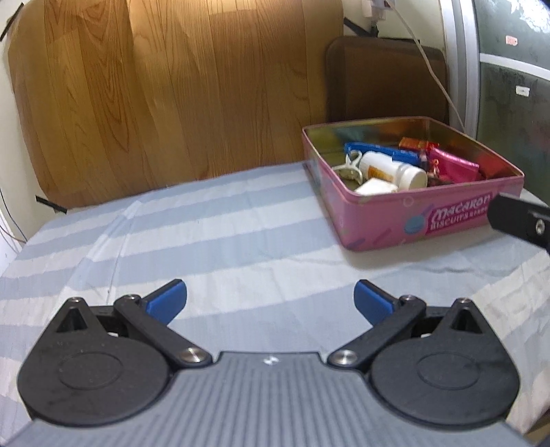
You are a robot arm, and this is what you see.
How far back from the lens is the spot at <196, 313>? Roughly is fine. Somewhere near 226mm.
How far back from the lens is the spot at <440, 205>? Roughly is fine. Somewhere near 232mm.
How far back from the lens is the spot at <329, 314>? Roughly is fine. Somewhere near 207mm.
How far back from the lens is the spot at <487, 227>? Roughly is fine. Somewhere near 248mm.
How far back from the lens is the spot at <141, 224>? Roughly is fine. Somewhere near 387mm.
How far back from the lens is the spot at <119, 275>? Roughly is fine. Somewhere near 284mm.
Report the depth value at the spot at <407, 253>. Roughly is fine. About 248mm.
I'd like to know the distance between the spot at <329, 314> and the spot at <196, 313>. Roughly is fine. It comes to 125mm.
